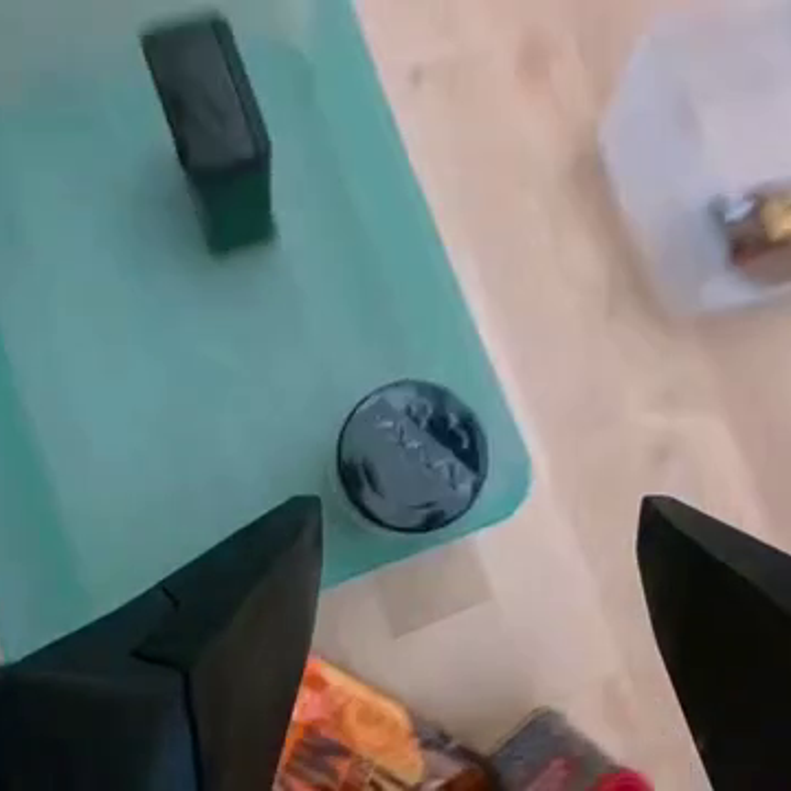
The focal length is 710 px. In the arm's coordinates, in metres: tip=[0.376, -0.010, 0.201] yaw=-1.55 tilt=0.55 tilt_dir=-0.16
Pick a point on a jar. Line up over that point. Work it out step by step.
Jar: at (409, 458)
Where the gripper would land: (414, 524)
Error right in the image ≈ -0.002 m
Error up in the image ≈ 0.019 m
Image right, in the arm's axes = (cos(yaw), sin(yaw)) = (cos(-1.55), sin(-1.55)) = (0.021, -1.000)
Image up, in the arm's axes = (-sin(yaw), cos(yaw)) = (1.000, 0.021)
Move = error right * image right + error up * image up = -0.002 * (0.021, -1.000) + 0.019 * (1.000, 0.021) = (0.019, 0.002) m
Goal = tip + move = (0.376, -0.010) + (0.019, 0.002) = (0.395, -0.008) m
Length of the move = sqrt(0.019^2 + 0.002^2) = 0.019 m
Lined up before moving (within 0.02 m)? 0.019 < 0.02, so yes
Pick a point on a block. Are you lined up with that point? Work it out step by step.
Block: at (209, 128)
Where the gripper would land: (414, 524)
Error right in the image ≈ -0.067 m
Error up in the image ≈ 0.131 m
Image right, in the arm's axes = (cos(yaw), sin(yaw)) = (cos(-1.55), sin(-1.55)) = (0.021, -1.000)
Image up, in the arm's axes = (-sin(yaw), cos(yaw)) = (1.000, 0.021)
Move = error right * image right + error up * image up = -0.067 * (0.021, -1.000) + 0.131 * (1.000, 0.021) = (0.130, 0.070) m
Goal = tip + move = (0.376, -0.010) + (0.130, 0.070) = (0.506, 0.060) m
Length of the move = sqrt(0.130^2 + 0.070^2) = 0.148 m
Lined up (within 0.02 m)? 0.148 >= 0.02, so no
